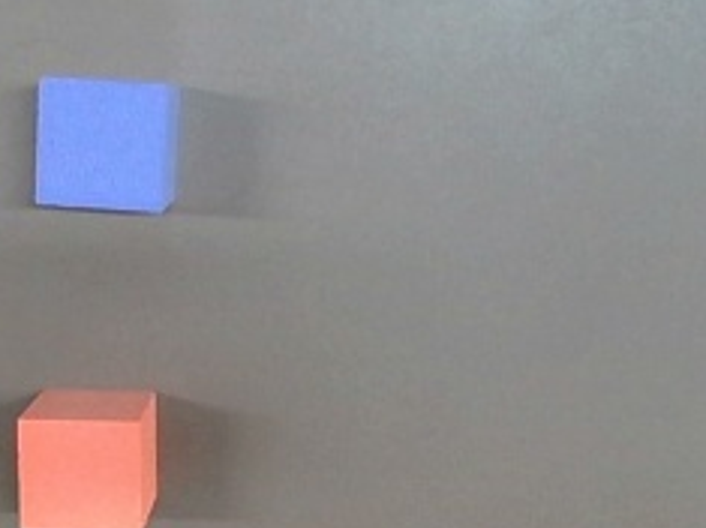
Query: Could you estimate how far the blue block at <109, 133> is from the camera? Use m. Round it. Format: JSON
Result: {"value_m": 0.54}
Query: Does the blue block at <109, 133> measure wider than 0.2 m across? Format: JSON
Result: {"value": false}
